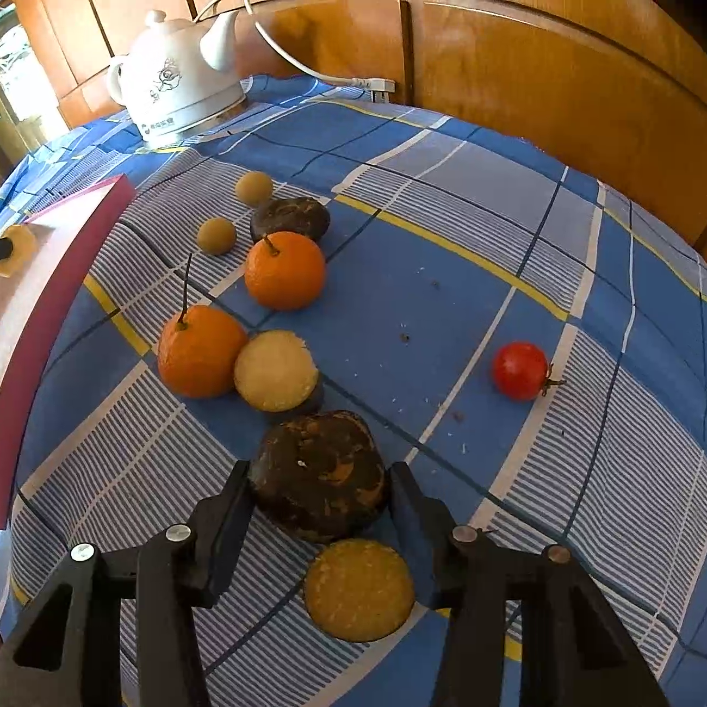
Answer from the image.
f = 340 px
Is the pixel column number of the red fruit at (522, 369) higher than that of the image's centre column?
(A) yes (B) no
A
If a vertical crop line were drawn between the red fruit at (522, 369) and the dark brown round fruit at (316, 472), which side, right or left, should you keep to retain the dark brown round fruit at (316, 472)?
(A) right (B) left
B
